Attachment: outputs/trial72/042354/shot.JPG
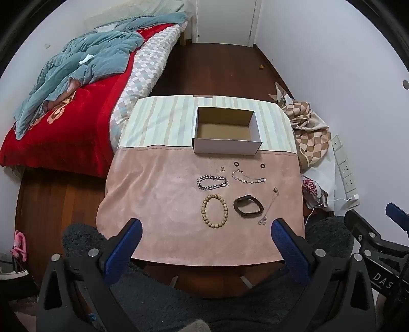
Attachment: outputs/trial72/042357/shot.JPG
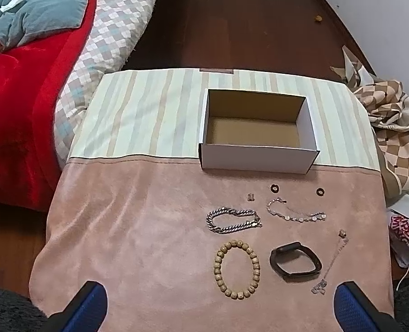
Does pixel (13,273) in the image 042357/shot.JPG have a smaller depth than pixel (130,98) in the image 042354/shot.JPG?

nope

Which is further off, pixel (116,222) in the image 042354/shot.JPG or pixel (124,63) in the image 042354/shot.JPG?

pixel (124,63) in the image 042354/shot.JPG

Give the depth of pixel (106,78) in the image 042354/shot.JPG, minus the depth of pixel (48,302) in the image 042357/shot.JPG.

20.9 centimetres

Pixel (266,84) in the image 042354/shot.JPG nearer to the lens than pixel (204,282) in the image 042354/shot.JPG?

nope

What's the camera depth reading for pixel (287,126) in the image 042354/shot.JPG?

approximately 49.5 centimetres

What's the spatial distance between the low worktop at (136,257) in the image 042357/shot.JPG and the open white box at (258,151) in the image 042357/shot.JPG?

approximately 23.4 centimetres

